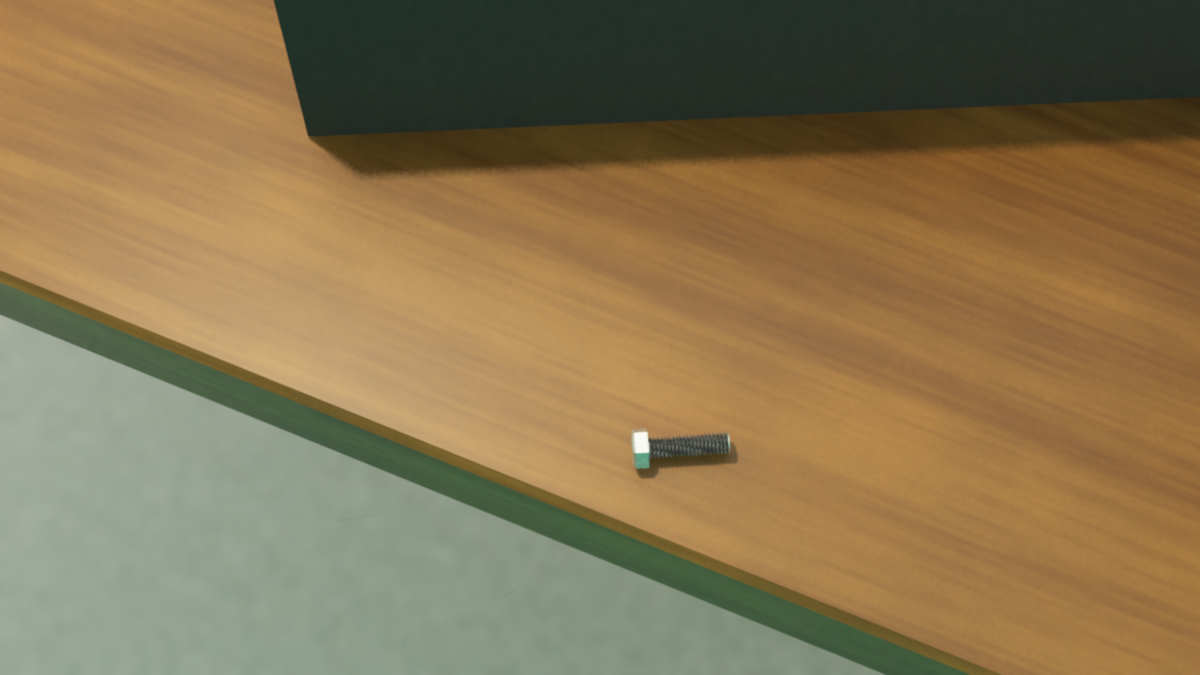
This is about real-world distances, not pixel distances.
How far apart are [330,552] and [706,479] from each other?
645mm

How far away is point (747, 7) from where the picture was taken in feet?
1.65

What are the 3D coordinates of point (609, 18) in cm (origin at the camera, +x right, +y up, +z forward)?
(0.2, 6.7, 50.5)

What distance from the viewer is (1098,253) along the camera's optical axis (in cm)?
53.9

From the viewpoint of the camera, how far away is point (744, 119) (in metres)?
0.55

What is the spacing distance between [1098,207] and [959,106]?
0.04m

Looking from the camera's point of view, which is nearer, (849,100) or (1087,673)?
(1087,673)

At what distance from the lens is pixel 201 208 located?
0.54 metres

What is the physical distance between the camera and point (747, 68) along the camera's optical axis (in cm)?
52.9

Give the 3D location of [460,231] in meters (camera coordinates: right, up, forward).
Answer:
(-0.031, 0.024, 0.541)

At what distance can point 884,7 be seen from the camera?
1.660 feet

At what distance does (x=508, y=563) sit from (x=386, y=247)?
61.4 centimetres

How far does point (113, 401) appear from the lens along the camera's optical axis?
3.840 ft

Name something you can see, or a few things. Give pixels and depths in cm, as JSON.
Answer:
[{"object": "bolt", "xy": [675, 445], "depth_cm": 51.7}]

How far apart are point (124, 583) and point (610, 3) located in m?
0.70

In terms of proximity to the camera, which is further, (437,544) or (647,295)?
(437,544)

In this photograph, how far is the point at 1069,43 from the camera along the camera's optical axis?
20.68 inches
